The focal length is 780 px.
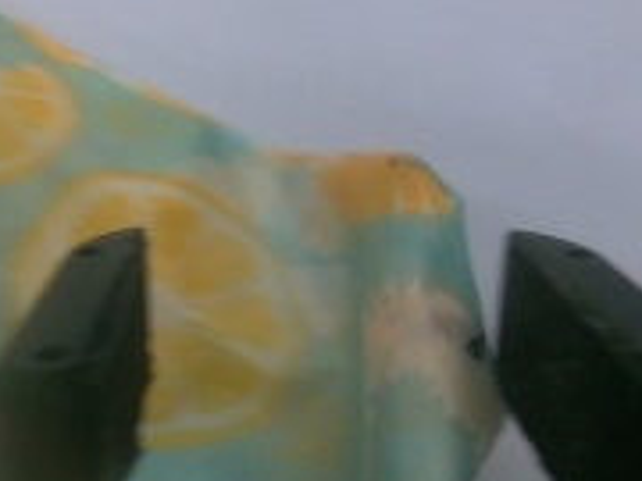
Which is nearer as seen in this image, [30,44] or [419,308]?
[419,308]

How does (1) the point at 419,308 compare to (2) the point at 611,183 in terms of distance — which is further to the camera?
(2) the point at 611,183

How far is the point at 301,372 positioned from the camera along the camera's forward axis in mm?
117

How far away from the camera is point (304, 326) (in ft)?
0.403

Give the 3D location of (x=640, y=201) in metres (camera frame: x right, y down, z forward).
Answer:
(0.069, -0.009, 0.174)

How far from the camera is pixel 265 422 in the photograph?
11.0cm

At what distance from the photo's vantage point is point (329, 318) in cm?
12.5

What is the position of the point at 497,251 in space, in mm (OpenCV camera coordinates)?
(36, 2, 163)

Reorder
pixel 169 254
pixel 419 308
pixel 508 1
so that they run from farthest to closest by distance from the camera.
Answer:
1. pixel 508 1
2. pixel 169 254
3. pixel 419 308

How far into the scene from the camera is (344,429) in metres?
0.111

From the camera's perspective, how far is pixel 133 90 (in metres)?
0.168

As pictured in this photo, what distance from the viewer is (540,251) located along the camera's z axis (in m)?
0.093

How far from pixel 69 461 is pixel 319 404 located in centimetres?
5.0

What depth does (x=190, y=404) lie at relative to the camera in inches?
4.38

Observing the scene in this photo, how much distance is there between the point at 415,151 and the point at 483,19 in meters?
0.049

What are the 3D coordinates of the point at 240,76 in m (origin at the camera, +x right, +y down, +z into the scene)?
(-0.019, -0.038, 0.180)

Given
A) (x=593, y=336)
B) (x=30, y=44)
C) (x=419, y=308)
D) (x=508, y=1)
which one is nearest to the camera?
(x=593, y=336)

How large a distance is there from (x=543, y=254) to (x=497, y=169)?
0.285 feet

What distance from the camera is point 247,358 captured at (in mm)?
118

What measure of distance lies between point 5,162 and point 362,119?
0.259 feet

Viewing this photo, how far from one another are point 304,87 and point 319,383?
86 mm

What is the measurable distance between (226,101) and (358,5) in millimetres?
48
